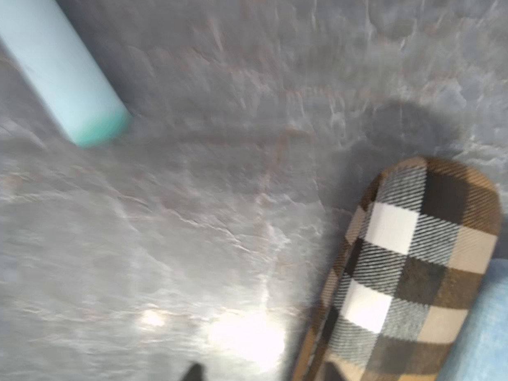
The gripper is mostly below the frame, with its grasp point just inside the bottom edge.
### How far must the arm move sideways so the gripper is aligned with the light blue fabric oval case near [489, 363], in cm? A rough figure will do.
11 to the right

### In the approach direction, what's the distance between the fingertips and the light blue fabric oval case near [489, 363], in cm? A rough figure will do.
2

